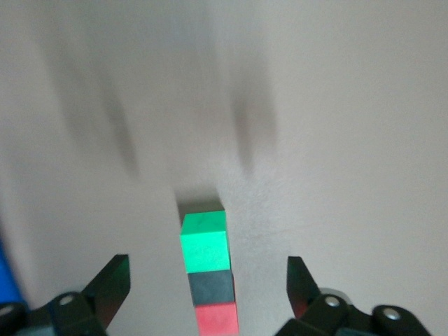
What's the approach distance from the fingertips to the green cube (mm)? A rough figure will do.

27 millimetres

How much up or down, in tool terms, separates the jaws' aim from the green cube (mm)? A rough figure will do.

Up by 16 millimetres

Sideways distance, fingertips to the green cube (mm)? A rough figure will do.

Left by 6 millimetres

